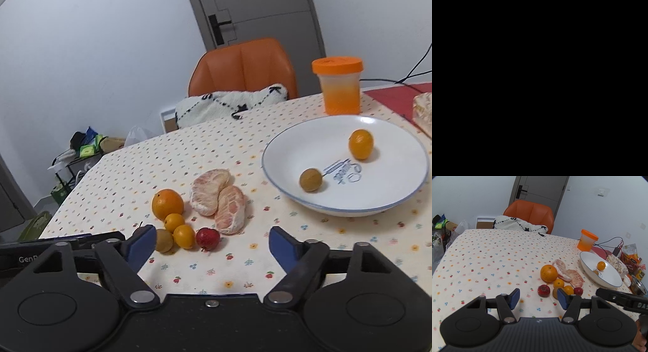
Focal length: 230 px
Does the spot at (395,241) appear deeper in the image than the spot at (46,136)? Return a boolean.

False

Does the spot at (345,91) appear deeper in the image than the red fruit at (208,239)? Return a boolean.

True

Does the spot at (215,29) appear deeper in the image than the spot at (86,124)? Return a boolean.

False

Does the spot at (354,294) appear deeper in the image than the spot at (214,197)? Return a boolean.

False

